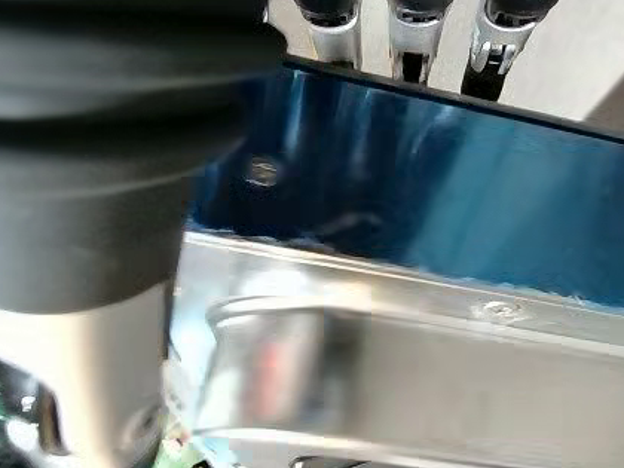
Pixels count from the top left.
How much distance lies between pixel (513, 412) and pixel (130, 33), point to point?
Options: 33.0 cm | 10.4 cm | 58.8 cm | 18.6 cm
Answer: 10.4 cm
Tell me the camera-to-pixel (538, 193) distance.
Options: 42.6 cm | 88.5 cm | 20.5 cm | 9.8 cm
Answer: 9.8 cm
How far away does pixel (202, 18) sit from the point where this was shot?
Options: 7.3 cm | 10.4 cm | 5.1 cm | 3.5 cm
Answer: 5.1 cm
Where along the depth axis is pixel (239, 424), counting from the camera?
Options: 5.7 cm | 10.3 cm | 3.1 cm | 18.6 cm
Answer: 10.3 cm
